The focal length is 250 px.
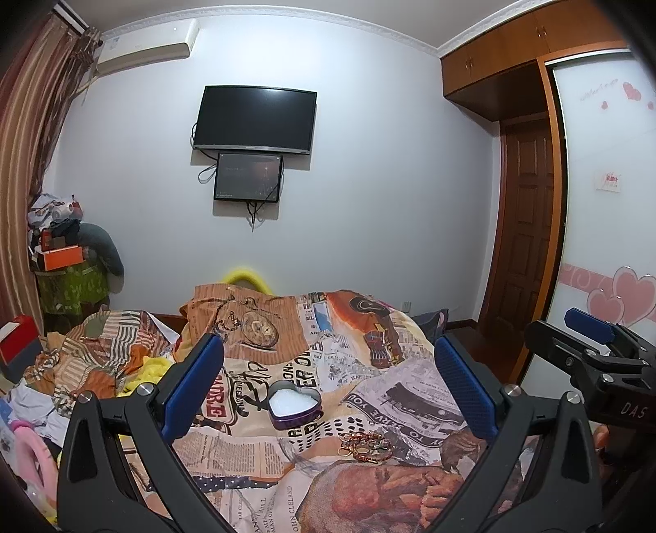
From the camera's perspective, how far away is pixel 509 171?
1.70 m

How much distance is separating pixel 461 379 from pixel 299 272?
1.57m

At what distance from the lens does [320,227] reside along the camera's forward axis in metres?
1.61

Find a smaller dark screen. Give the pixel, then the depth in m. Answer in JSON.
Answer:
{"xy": [248, 177], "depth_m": 1.357}

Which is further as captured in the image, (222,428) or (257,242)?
(257,242)

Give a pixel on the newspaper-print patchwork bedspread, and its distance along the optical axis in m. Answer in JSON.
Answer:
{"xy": [394, 394], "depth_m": 0.440}

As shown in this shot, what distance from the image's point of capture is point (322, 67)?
53.38 inches

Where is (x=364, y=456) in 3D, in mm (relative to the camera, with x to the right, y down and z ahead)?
(50, 264, 269)

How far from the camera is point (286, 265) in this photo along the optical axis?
1604 mm

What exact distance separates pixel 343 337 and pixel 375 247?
1.11 m

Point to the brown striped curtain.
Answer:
(29,135)

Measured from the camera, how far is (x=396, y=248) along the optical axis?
1.78m

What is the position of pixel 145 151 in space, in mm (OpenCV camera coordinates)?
(-1193, -736, 1193)

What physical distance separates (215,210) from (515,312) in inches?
92.62

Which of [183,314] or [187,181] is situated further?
[187,181]

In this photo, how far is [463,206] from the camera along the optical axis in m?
1.87

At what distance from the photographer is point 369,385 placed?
1.480ft

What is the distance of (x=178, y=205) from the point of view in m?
1.34

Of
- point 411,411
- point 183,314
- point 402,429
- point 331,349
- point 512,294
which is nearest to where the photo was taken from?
point 402,429

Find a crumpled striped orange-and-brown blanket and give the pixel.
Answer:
(94,349)

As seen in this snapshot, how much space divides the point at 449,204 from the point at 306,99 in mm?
1342

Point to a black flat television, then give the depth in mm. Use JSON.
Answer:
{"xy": [255, 120], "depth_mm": 1286}

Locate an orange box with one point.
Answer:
[62, 257]
